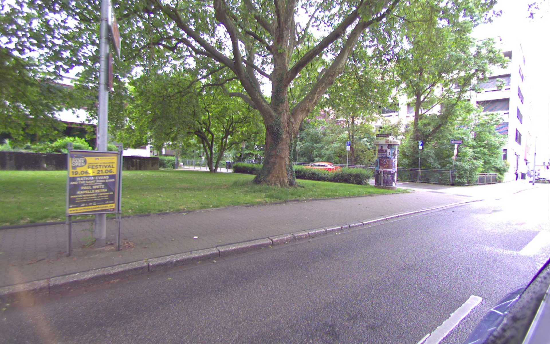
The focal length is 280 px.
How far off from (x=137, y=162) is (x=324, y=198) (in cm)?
2029

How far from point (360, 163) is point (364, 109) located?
29.2 feet

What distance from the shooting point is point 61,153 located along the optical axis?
21.9 m

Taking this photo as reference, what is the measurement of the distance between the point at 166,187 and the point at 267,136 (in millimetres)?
4723

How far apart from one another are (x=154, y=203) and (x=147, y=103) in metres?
13.8

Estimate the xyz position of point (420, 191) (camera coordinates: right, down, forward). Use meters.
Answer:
(8.52, 1.26, 16.30)

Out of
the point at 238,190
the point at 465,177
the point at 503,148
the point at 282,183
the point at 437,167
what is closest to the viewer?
the point at 238,190

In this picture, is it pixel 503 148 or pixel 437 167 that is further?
pixel 503 148

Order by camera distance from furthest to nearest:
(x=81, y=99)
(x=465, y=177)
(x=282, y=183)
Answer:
(x=465, y=177) > (x=81, y=99) > (x=282, y=183)

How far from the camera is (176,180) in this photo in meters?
15.7

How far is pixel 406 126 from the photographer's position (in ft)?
116

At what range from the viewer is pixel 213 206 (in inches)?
325

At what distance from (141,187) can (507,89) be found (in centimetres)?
4585

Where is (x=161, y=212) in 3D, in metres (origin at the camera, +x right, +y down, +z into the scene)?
(-2.77, 1.07, 7.22)

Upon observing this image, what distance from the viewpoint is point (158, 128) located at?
53.5 ft

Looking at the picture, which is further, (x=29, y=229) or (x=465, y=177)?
(x=465, y=177)

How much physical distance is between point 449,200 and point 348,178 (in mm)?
8797

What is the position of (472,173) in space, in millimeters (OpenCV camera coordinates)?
(16029, 356, 22644)

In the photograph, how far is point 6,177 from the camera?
1319 centimetres

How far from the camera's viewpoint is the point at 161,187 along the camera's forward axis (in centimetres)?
1193

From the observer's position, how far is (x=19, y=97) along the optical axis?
38.6 feet

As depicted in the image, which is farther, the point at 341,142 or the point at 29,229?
the point at 341,142

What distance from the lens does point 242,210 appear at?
26.7 feet
